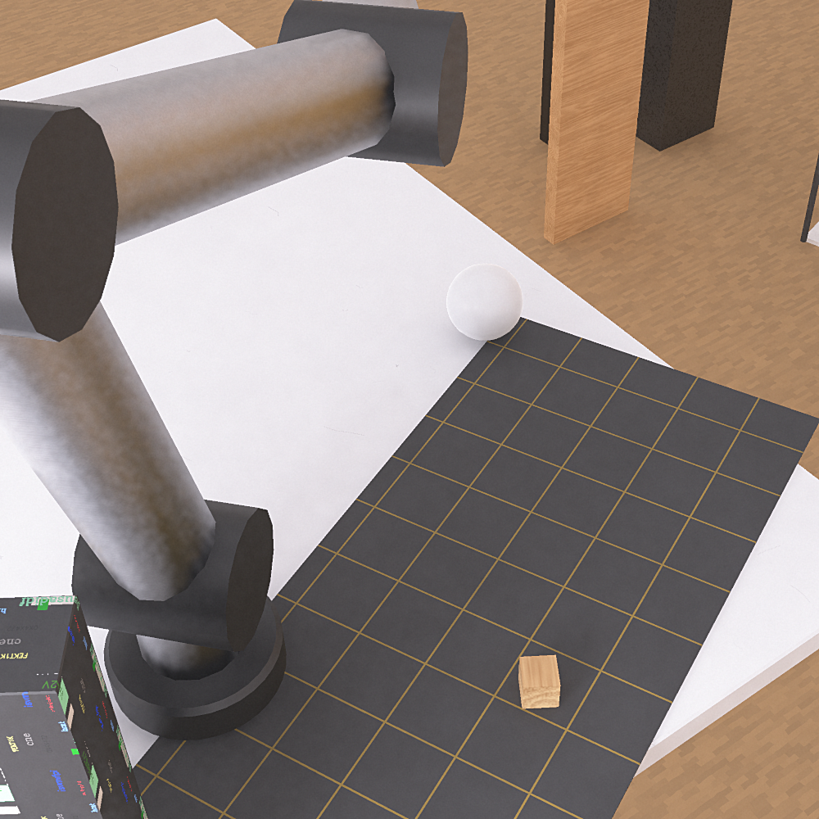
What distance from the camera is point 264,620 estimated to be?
905mm

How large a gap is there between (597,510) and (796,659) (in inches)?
7.14

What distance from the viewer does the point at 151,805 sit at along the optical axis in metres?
0.845

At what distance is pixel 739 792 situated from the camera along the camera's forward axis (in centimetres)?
184.9

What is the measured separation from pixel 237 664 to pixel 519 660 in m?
0.188

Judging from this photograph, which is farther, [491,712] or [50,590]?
[50,590]

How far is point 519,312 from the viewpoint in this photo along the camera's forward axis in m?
1.140

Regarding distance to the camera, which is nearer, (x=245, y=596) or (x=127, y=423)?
(x=127, y=423)

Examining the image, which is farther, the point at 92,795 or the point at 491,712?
the point at 491,712

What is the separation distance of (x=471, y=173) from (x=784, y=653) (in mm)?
2192

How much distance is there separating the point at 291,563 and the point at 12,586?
20.7 cm

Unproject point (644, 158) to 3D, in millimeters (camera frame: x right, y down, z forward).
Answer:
(533, -571, 3015)

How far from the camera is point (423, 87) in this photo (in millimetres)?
763

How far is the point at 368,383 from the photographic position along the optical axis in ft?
3.718

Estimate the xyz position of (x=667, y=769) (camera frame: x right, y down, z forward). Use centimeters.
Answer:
(36.6, 51.0, 187.8)

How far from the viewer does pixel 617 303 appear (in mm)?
2640

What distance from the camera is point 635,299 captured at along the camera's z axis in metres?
2.647
